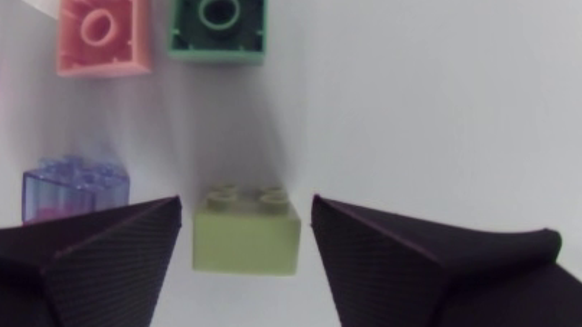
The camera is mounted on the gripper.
From the camera, how far is the table @ (451, 79)?
=> ~5.1 inches.
What depth would a depth sensor at the camera report for the surface at (509, 29)?
=> ~5.1 inches.
Guess how far the surface at (131, 261) is from the lens.
=> ~3.0 inches.
